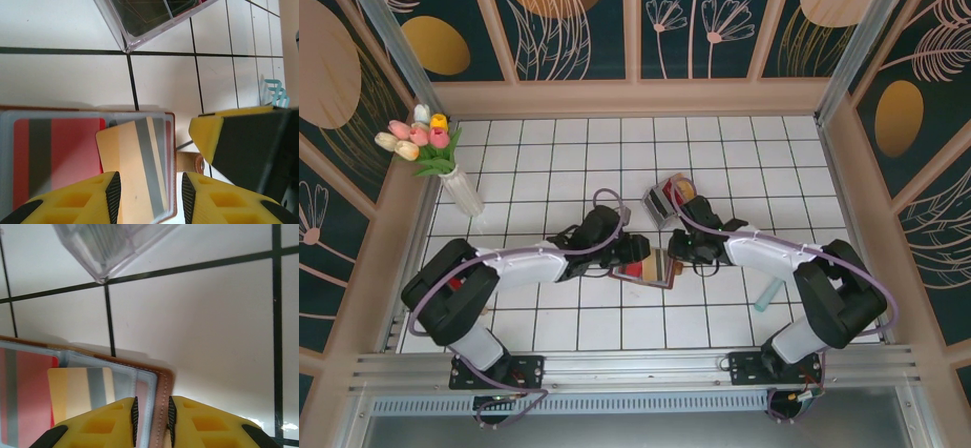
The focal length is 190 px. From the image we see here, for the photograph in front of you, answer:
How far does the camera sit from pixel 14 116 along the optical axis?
9.9 cm

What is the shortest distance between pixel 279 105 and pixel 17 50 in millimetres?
417

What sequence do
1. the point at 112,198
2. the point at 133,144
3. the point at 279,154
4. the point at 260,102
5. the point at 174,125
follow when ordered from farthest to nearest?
1. the point at 260,102
2. the point at 174,125
3. the point at 133,144
4. the point at 279,154
5. the point at 112,198

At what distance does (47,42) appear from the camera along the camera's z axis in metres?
0.12

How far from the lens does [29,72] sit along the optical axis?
4.40 inches

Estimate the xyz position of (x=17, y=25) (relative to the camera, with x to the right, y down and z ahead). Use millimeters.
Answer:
(-77, -52, 108)

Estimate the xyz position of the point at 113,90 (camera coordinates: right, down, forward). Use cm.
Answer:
(-2.8, -1.8, 14.9)

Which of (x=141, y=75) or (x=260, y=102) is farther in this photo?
(x=260, y=102)

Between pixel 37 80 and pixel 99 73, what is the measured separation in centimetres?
4.3

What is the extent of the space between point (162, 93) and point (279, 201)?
123mm

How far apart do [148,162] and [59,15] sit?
12.6 cm

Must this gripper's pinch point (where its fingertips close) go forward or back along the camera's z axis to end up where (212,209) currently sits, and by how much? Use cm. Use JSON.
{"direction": "back", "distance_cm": 3.6}

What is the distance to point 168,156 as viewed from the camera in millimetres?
177

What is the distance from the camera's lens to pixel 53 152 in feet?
0.36

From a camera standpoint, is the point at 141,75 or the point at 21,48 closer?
the point at 21,48

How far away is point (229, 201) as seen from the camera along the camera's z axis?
0.07m

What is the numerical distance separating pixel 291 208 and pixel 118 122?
0.12 metres

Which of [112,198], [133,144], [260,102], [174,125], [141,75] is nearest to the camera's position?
[112,198]

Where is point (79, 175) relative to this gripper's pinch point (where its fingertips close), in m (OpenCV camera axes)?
(-0.046, 0.006, 0.024)

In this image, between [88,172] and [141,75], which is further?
[141,75]

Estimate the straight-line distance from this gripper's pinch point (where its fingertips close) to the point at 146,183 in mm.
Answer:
60

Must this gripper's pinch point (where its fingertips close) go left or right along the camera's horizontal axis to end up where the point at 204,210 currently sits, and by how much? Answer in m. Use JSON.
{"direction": "right", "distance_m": 0.017}

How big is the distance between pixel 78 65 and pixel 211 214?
12.1cm

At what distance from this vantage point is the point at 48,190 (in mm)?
107

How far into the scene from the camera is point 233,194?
6.9 cm

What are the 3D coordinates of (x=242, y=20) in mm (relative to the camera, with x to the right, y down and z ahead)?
(163, -161, 316)

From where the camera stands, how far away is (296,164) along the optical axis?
0.11 meters
